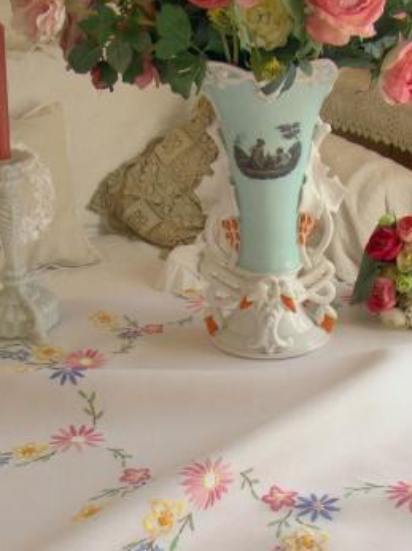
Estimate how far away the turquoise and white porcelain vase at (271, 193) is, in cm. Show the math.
Opposite edges: (249, 73), (249, 357)
True size ≈ 31.6 cm
Size in the image = 357 - 73 = 284 px
Focal length ≈ 970 px
Distance from the camera = focal length * true size / size in the image = 970 * 31.6 / 284 = 107.9 cm
